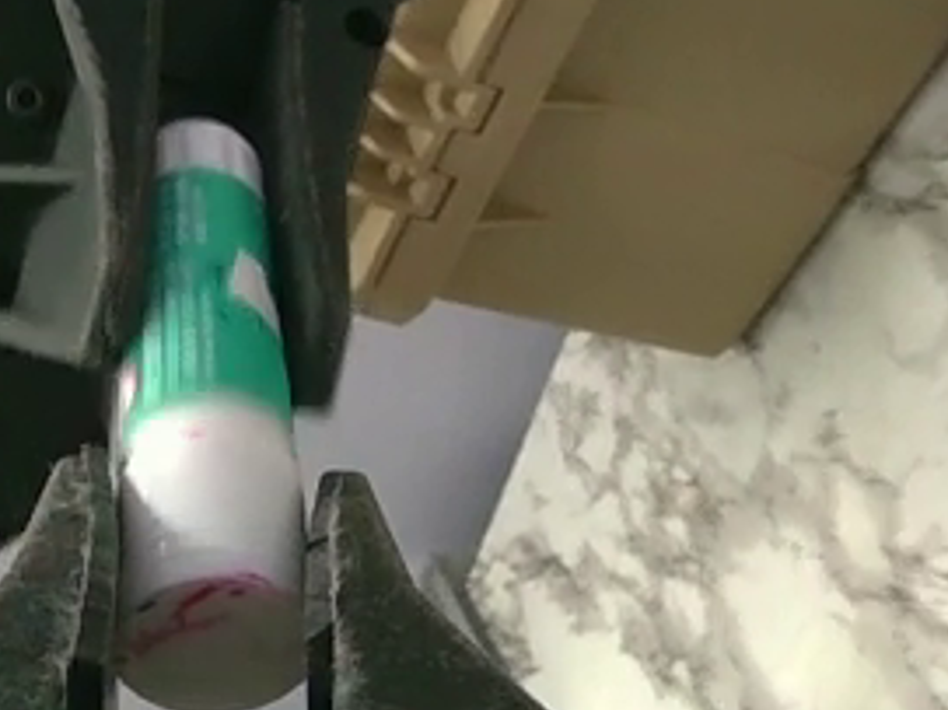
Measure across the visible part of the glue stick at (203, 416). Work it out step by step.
Real size ~ 1.8 cm
Edge pixels: (116, 418), (291, 414)
Size in the image = sqrt((291 - 116)**2 + (418 - 414)**2) = 175 px
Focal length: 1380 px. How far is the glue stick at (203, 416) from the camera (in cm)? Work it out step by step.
Distance = focal length * real size / size in the image = 1380 * 1.8 / 175 = 14.2 cm
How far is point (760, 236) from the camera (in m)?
0.560
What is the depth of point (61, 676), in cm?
8.9
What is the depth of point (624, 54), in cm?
49.4
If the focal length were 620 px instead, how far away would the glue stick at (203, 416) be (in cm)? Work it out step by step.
Distance = focal length * real size / size in the image = 620 * 1.8 / 175 = 6.4 cm
